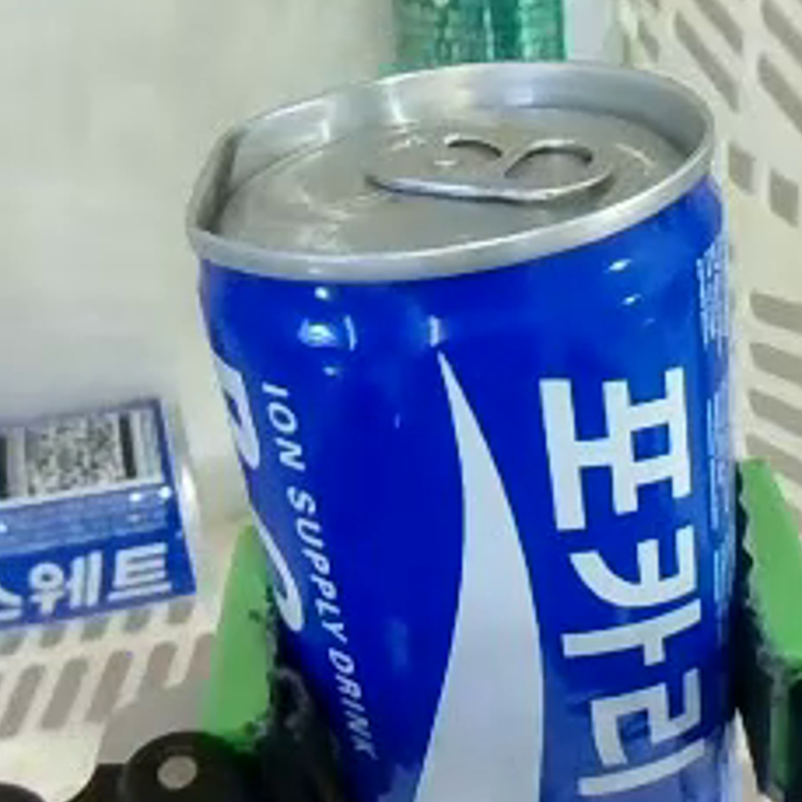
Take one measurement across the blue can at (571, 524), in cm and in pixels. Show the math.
True size ~ 4.6 cm
Opposite edges: (267, 559), (737, 505)
Size in the image = sqrt((737 - 267)**2 + (559 - 505)**2) = 473 px
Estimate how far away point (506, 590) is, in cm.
11.1
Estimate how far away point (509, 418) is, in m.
0.10
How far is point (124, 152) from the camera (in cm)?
30.4
